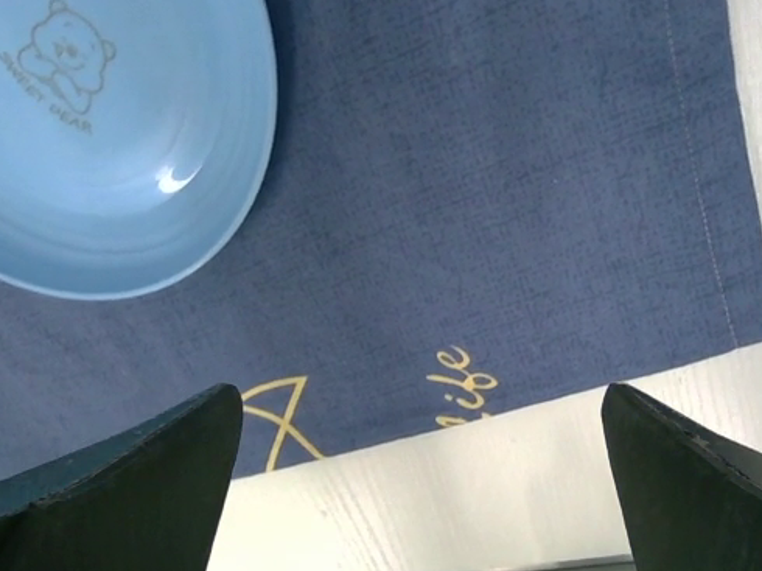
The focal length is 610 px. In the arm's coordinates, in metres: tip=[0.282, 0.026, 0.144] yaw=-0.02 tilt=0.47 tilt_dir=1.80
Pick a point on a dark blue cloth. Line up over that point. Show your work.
Dark blue cloth: pixel (503, 220)
Where the gripper would land: (460, 237)
Offset right in the image ≈ 0.018 m
Offset up in the image ≈ 0.008 m
Image right, in the arm's axes = (cos(yaw), sin(yaw)) = (cos(-0.02), sin(-0.02)) = (1.000, -0.020)
Image up, in the arm's axes = (-sin(yaw), cos(yaw)) = (0.020, 1.000)
Move = offset right × image right + offset up × image up = 0.018 × (1.000, -0.020) + 0.008 × (0.020, 1.000) = (0.018, 0.008) m
Goal = tip + move = (0.282, 0.026) + (0.018, 0.008) = (0.300, 0.034) m
Length of the move = √(0.018² + 0.008²) = 0.01970 m
Lined up before moving (within 0.02 m)? 0.01970 < 0.02, so yes
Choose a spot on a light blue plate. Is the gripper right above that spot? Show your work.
Light blue plate: pixel (109, 63)
Where the gripper would land: (460, 237)
Offset right in the image ≈ -0.145 m
Offset up in the image ≈ 0.070 m
Image right, in the arm's axes = (cos(yaw), sin(yaw)) = (cos(-0.02), sin(-0.02)) = (1.000, -0.020)
Image up, in the arm's axes = (-sin(yaw), cos(yaw)) = (0.020, 1.000)
Move = offset right × image right + offset up × image up = -0.145 × (1.000, -0.020) + 0.070 × (0.020, 1.000) = (-0.144, 0.073) m
Goal = tip + move = (0.282, 0.026) + (-0.144, 0.073) = (0.138, 0.099) m
Length of the move = √((-0.144)² + 0.073²) = 0.161 m
Lined up (within 0.02 m)? 0.161 ≥ 0.02, so no
